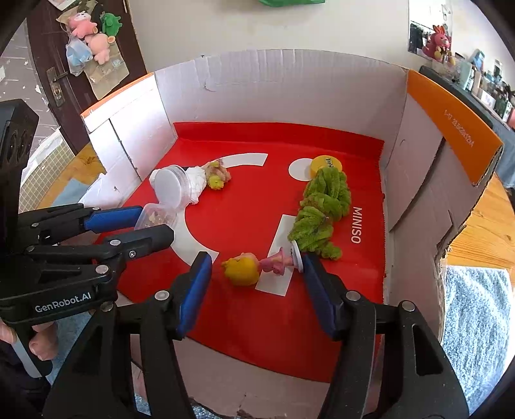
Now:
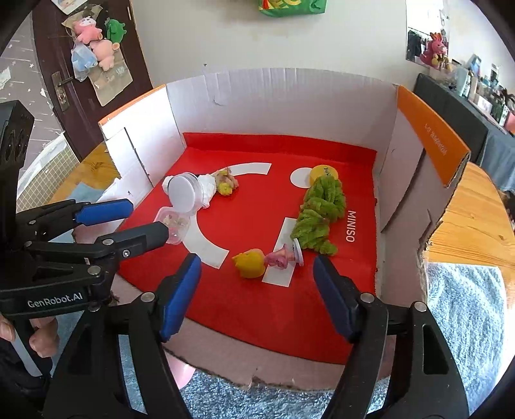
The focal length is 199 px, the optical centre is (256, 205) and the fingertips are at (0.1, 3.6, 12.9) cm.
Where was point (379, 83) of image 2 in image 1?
[385, 66]
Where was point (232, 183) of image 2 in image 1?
[224, 175]
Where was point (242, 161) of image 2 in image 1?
[236, 152]
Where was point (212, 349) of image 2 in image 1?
[198, 369]
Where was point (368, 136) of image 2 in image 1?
[373, 124]
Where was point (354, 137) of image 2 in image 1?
[358, 126]
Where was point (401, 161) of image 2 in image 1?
[412, 153]
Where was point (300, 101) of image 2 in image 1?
[298, 85]
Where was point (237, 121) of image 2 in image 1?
[229, 108]
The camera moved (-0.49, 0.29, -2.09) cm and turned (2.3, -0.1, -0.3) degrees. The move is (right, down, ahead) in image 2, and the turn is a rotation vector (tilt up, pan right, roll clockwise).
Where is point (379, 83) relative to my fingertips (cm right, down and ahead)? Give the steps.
Match in image 1: (385, 66)
Lens distortion: too large to triangulate
Depth ~ 13.5 cm
Right of the camera ~ 11.6 cm
Down from the camera ~ -11.5 cm
From the fingertips = (right, down, depth) - fingertips = (11.6, -11.5, 13.5) - (0.1, 3.6, 12.9) = (11.5, -15.1, 0.6) cm
If I closed now, would that point be between the fingertips? no
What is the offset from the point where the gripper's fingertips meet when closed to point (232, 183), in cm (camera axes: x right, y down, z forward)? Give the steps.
Match in image 1: (224, 175)
Lens distortion: small
Corrected for the turn = (224, 175) rotated by (-2.3, 0.1, 0.3) degrees = (225, 183)
Shift in x = 225 - 232 = -7 px, too small to triangulate
Depth ~ 20.4 cm
Right of the camera = (x - centre x) * depth / focal length = (232 - 256) * 20.4 / 199 = -2.5 cm
Down from the camera = (y - centre y) * depth / focal length = (183 - 205) * 20.4 / 199 = -2.3 cm
From the fingertips = (right, down, depth) - fingertips = (-2.5, -2.3, 20.4) - (0.1, 3.6, 12.9) = (-2.6, -5.9, 7.5) cm
If I closed now, would that point be between the fingertips? no
